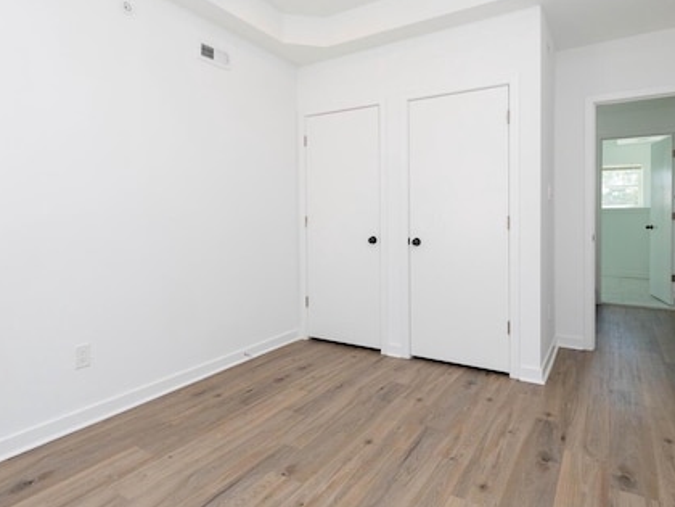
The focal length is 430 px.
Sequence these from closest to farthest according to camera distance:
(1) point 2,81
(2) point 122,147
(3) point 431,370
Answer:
(1) point 2,81 → (2) point 122,147 → (3) point 431,370

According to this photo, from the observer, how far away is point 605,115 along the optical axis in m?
4.92

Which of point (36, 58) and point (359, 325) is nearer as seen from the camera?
point (36, 58)

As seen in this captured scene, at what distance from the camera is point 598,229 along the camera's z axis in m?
4.96

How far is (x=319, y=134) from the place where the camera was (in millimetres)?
3742

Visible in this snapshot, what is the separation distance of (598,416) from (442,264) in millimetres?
1336

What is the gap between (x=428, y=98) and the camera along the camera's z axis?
3177 millimetres

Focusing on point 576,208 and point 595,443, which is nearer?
point 595,443

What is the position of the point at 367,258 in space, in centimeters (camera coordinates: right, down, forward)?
(25, 3, 362)

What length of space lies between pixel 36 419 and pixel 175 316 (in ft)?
2.91

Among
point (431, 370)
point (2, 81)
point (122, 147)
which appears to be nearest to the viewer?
point (2, 81)

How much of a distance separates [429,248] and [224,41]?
2190mm

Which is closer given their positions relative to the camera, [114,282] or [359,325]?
[114,282]

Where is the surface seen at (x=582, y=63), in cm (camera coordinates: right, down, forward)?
(207, -160, 346)

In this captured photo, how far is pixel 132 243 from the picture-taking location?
8.44 feet

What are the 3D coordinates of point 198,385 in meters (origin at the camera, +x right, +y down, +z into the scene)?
(-0.93, 0.88, 2.96)

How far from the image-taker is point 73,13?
219 cm

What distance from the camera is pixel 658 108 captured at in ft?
15.3

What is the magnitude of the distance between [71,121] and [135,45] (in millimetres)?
635

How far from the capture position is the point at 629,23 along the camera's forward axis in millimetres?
3015

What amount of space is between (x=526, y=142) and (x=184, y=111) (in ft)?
7.60

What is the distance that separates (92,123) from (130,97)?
297 millimetres

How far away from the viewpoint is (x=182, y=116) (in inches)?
110
